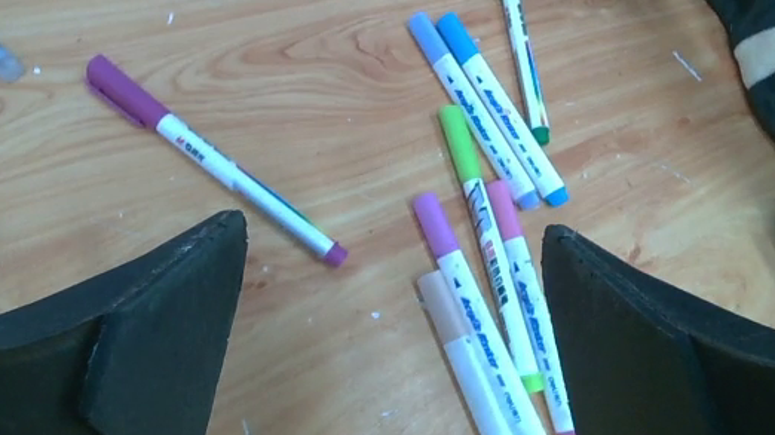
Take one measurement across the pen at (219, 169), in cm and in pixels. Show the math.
Physical size: about 14.0 cm
Opposite edges: (88, 65), (339, 265)
Size in pixels = sqrt((339 - 88)^2 + (265 - 65)^2) = 321 px
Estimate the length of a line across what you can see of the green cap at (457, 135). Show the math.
Physical size: about 4.0 cm
Opposite edges: (449, 106), (471, 179)
Size in pixels = sqrt((471 - 449)^2 + (179 - 106)^2) = 76 px
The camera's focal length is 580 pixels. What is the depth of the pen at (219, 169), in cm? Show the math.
Depth = focal length * physical size / size in pixels = 580 * 14.0 / 321 = 25.3 cm
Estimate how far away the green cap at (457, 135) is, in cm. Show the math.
Depth = focal length * physical size / size in pixels = 580 * 4.0 / 76 = 30.5 cm
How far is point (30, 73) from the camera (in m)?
0.253
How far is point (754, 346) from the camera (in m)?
0.072
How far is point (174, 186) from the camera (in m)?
0.250
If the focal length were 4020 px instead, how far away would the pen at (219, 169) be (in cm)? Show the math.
Depth = focal length * physical size / size in pixels = 4020 * 14.0 / 321 = 175.3 cm
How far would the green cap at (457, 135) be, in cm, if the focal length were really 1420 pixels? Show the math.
Depth = focal length * physical size / size in pixels = 1420 * 4.0 / 76 = 74.7 cm
